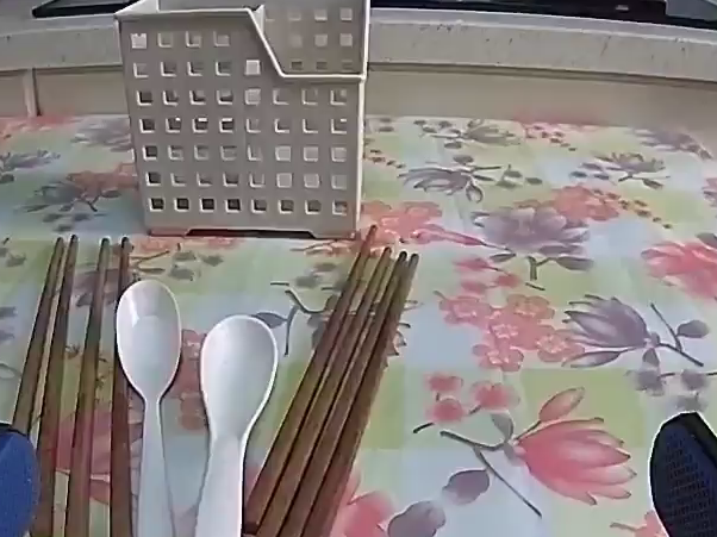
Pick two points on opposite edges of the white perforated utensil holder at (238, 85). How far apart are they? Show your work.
True span: about 14.2 cm
Opposite edges: (127, 109), (361, 113)
Span in the image = sqrt((361 - 127)^2 + (113 - 109)^2) = 234 px
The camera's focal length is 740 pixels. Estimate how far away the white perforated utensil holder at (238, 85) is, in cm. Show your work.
Depth = focal length * true span / span in the image = 740 * 14.2 / 234 = 44.9 cm
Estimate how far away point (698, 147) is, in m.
0.64
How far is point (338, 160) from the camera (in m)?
0.44
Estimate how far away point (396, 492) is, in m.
0.28
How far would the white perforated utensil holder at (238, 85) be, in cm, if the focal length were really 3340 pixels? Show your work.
Depth = focal length * true span / span in the image = 3340 * 14.2 / 234 = 202.7 cm
